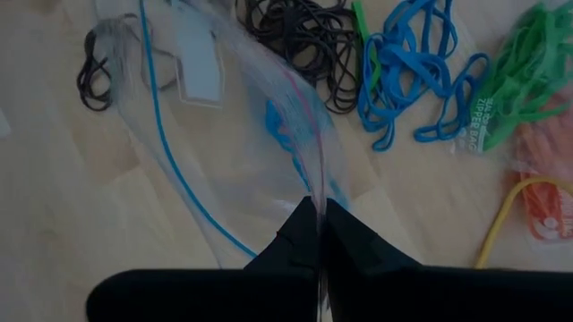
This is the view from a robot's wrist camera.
(1) Let me know the depth of the point at x=29, y=306.
A. 0.501 m
B. 0.238 m
Solution: B
(2) what is distance of the point at x=38, y=151 to the camera
A. 0.244 m
B. 0.536 m
Solution: A
(3) I'd like to know the distance between the point at x=531, y=71 and the point at x=466, y=266.
A. 0.843 m
B. 0.158 m
C. 0.276 m
D. 0.483 m
Solution: B
(4) Looking at this photo, what's the depth of the point at x=531, y=71?
A. 0.094 m
B. 0.206 m
Solution: B
(5) does the point at x=175, y=87 sit further than 0.11 m away from the lens
A. No
B. Yes
Solution: B
(6) Along the viewing direction, how far away is the point at x=466, y=266?
A. 0.578 m
B. 0.241 m
C. 0.897 m
D. 0.373 m
Solution: B
